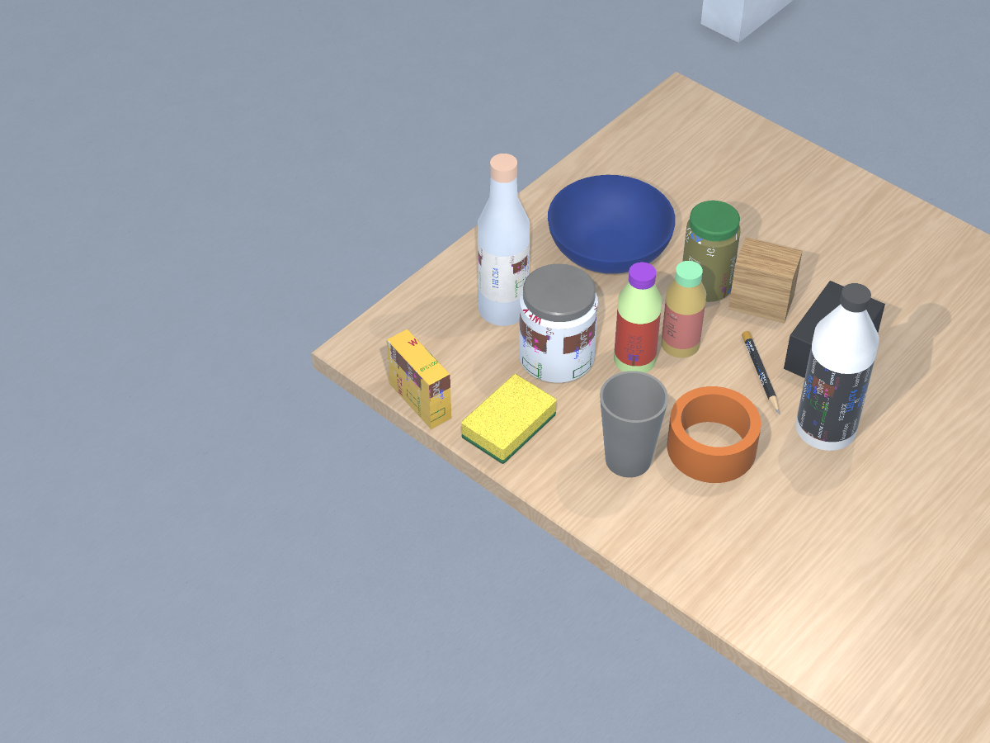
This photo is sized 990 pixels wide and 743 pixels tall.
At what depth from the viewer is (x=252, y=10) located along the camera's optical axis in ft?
12.149

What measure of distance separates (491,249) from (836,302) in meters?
0.407

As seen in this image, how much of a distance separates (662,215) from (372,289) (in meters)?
1.139

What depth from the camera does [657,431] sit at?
5.863 ft

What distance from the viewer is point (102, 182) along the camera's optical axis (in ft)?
10.904

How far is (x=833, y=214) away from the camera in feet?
6.960

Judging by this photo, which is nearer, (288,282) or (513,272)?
(513,272)

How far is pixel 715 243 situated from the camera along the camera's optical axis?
1942 millimetres

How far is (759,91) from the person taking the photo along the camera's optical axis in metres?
3.511

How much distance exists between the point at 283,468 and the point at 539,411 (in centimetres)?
106.3

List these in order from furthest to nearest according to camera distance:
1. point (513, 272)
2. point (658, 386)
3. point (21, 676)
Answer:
point (21, 676) → point (513, 272) → point (658, 386)

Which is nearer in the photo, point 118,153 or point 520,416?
point 520,416

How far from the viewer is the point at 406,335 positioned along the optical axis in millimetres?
1877

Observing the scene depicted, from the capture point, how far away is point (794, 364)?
6.332 feet

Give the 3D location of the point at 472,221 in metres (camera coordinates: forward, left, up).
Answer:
(3.246, 0.044, 0.291)

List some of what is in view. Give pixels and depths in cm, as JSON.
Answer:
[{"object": "sponge", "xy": [508, 418], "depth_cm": 185.9}, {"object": "bottle", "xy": [638, 320], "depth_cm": 187.2}]

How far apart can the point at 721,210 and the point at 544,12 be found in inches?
72.82

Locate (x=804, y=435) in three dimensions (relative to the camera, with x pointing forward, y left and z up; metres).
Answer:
(1.867, -0.347, -0.072)
